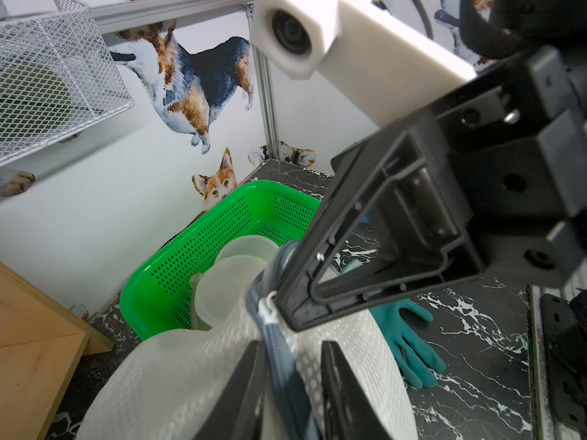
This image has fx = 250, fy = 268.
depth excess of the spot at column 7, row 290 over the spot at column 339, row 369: 9.3 inches
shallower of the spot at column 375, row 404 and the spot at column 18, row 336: the spot at column 375, row 404
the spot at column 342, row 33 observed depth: 4.1 inches
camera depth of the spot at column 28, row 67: 10.1 inches
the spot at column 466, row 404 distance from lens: 14.1 inches
